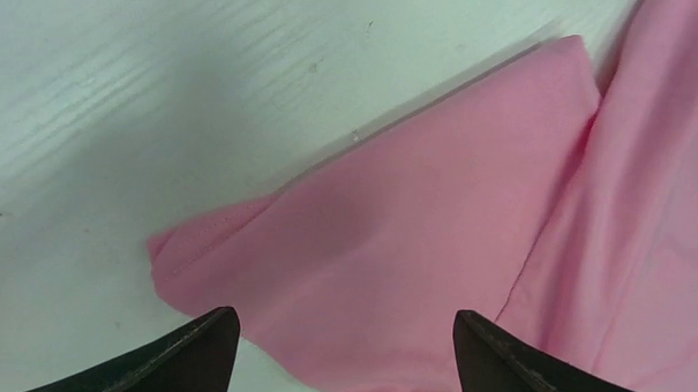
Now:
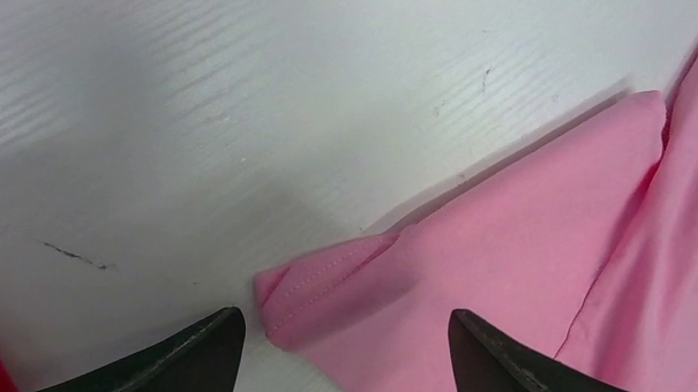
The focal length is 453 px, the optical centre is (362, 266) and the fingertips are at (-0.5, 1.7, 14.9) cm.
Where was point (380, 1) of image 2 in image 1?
out of view
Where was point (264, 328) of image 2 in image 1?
[153, 282]
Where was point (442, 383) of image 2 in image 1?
[363, 341]
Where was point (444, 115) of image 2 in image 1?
[324, 72]
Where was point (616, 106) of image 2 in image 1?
[533, 54]
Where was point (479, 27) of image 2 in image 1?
out of view
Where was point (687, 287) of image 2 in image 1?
[633, 250]
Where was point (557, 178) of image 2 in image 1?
[470, 131]
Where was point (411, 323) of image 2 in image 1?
[318, 280]
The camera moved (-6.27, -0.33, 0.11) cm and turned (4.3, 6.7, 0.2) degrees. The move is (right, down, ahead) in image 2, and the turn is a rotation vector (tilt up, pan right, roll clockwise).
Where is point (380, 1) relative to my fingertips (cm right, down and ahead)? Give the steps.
Same point in image 1: out of view, so can't triangulate
Depth ~ 13.9 cm
Right of the camera ~ 0.6 cm
Down from the camera ~ -8.3 cm
From the fingertips = (right, down, depth) - fingertips = (0.6, -8.3, 13.9) - (-0.5, 1.7, 14.9) = (1.1, -10.0, -1.0) cm
Is that point where the fingertips would close? no
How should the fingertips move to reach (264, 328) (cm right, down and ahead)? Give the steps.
Same point in image 1: (153, 282)
Lens distortion: small
With the camera's turn undone = (153, 282) rotated by (-4.3, -6.7, -0.2) degrees = (83, 319)
Parallax in x = 83 - 264 = -181 px
Pixels from centre = 83 - 362 = -279 px
Depth = (focal length * move right - pixels from centre * move ahead) / parallax = (453 * (-6.27) - (-279) * 0.11) / (-181) = (-2840.31 - (-30.69)) / (-181) = -2809.62 / (-181) = 15.5 cm
Right of the camera = (x - centre x) * depth / focal length = (264 - 362) * 15.5 / 453 = -3.4 cm
Down from the camera = (y - centre y) * depth / focal length = (328 - 266) * 15.5 / 453 = 2.1 cm
From the fingertips = (right, down, depth) - fingertips = (-3.4, 2.1, 15.5) - (-0.5, 1.7, 14.9) = (-2.9, 0.4, 0.6) cm
Is that point where the fingertips would close? maybe
